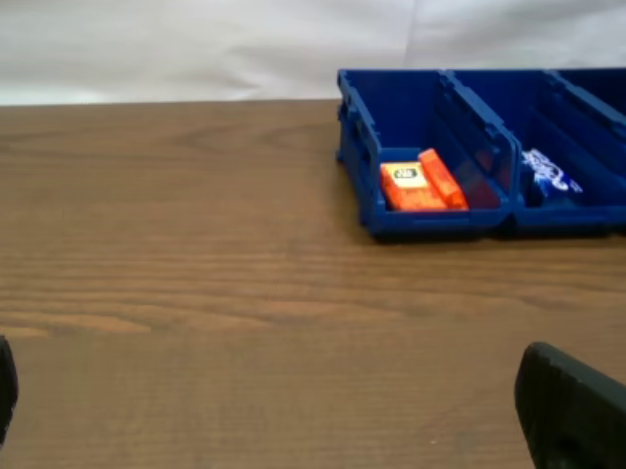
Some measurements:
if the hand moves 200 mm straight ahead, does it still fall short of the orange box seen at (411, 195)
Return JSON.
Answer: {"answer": true}
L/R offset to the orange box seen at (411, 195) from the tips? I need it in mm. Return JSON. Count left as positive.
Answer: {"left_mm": -99}
